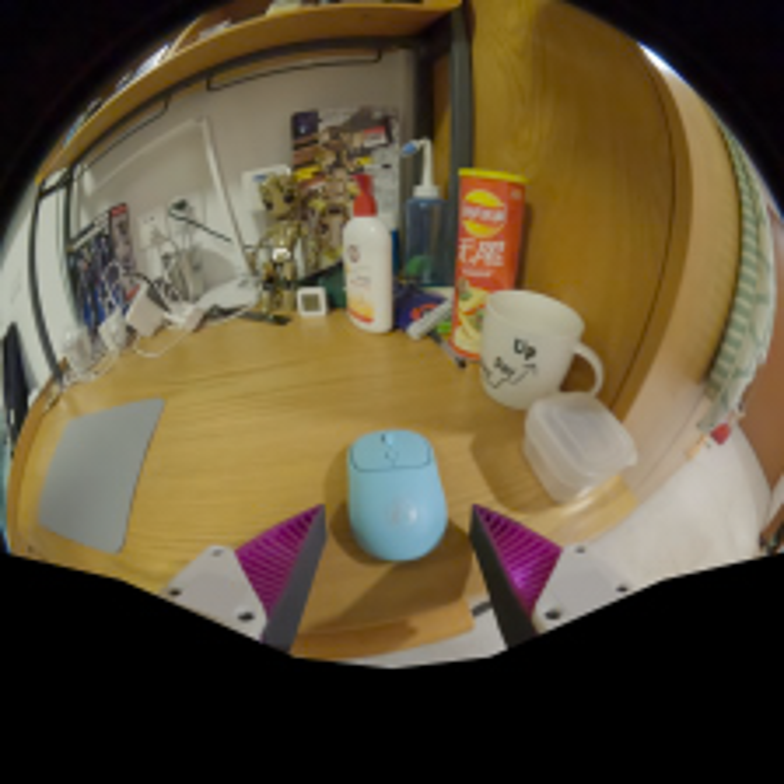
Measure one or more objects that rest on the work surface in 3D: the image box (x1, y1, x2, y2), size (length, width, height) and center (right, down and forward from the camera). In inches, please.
blue computer mouse: [346, 430, 448, 560]; [3.7, 2.4, 1.1]; [0.1, 2.8, 7.9] in
clear plastic container: [522, 392, 637, 504]; [3.3, 3.1, 1.9]; [5.7, 1.9, 8.2] in

